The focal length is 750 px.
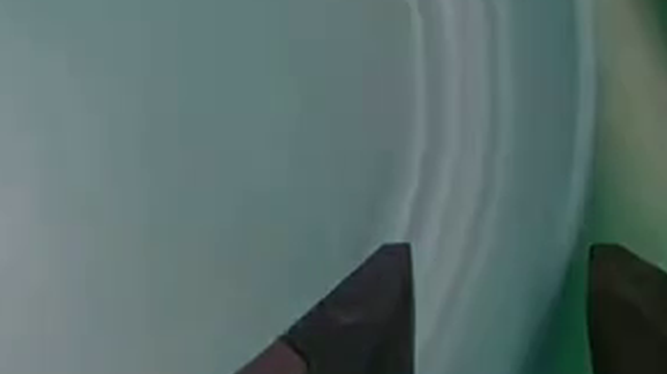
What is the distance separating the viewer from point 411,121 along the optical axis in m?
0.149

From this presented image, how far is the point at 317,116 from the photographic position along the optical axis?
15.5 cm

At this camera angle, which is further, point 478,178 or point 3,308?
point 3,308

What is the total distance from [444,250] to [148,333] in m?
0.064

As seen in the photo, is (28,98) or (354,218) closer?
(354,218)

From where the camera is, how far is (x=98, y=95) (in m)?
0.170

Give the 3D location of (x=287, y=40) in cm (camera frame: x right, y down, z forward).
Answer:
(-0.9, -3.1, 15.8)

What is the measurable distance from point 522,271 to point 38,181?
10.6cm

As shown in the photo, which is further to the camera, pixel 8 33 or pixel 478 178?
pixel 8 33

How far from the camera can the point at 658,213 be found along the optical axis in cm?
13.3

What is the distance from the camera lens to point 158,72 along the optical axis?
0.167m

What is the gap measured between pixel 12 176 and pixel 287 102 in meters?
0.064

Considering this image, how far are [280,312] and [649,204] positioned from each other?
0.075 meters

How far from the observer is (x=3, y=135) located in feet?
0.578

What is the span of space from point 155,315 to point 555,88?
0.305 feet

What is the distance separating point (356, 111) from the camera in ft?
0.499

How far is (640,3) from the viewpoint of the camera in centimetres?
13.6

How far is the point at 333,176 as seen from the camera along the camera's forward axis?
152 millimetres

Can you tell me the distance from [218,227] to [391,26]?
0.054 m

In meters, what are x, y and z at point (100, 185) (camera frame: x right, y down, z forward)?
(-0.049, 0.000, 0.168)

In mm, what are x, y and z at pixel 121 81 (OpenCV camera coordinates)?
(-45, -23, 169)
